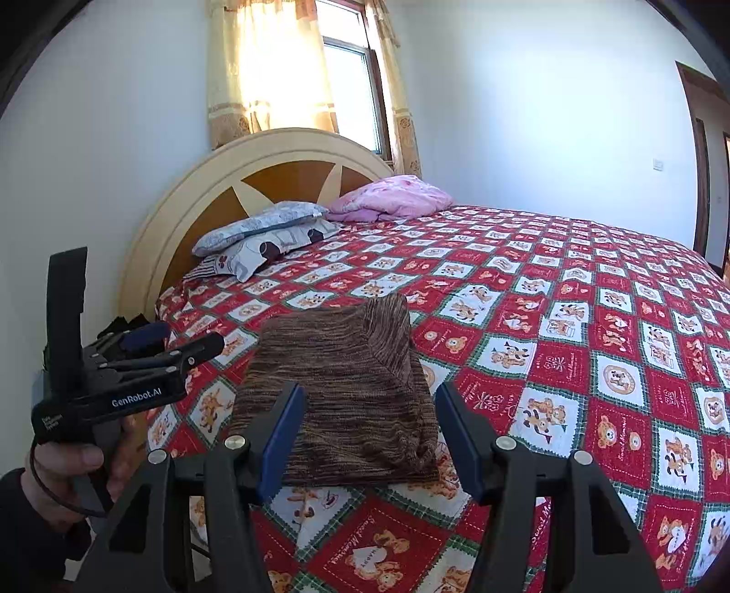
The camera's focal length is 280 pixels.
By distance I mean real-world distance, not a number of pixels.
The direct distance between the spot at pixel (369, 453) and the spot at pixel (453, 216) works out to 120.3 centimeters.
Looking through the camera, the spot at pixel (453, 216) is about 120.6 centimeters away.
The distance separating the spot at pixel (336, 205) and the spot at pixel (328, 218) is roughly 9.1 centimeters.
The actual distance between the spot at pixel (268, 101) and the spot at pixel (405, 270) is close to 117.9 centimeters.
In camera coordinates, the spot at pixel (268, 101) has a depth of 103.0 centimeters.
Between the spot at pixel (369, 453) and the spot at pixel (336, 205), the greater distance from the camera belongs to the spot at pixel (336, 205).
